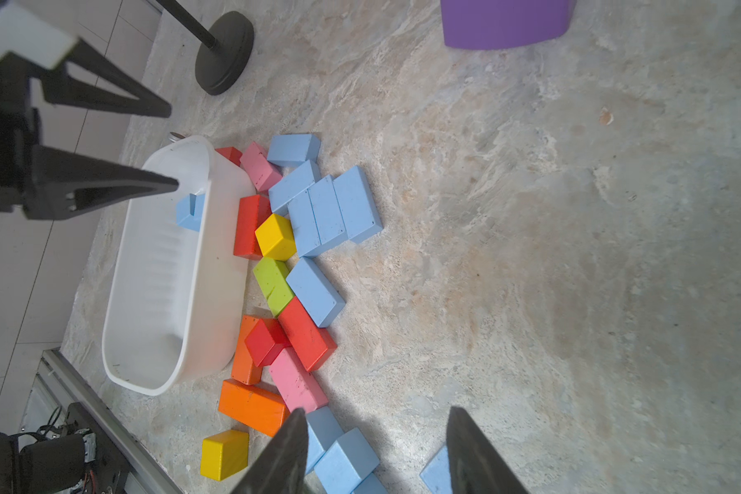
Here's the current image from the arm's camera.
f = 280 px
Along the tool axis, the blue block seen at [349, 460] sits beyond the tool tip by 5.7 cm.
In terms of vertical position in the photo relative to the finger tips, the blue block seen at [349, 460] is further down.
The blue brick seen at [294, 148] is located 28.0 cm from the end effector's fingertips.
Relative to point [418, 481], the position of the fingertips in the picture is higher.
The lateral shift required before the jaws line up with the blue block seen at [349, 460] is 2.1 cm to the left.
